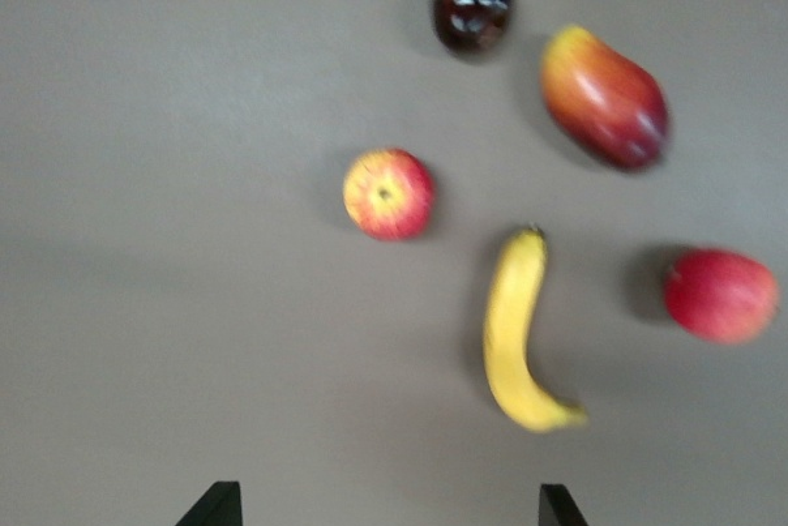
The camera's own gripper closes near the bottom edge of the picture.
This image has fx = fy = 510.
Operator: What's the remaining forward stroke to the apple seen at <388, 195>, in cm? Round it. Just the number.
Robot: 23
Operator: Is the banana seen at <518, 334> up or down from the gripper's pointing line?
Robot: up
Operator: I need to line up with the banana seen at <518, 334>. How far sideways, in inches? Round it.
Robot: 4 right
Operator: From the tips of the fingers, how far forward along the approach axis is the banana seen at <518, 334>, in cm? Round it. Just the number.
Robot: 28
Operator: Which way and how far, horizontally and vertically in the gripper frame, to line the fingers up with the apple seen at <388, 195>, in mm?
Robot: 15 left and 136 up
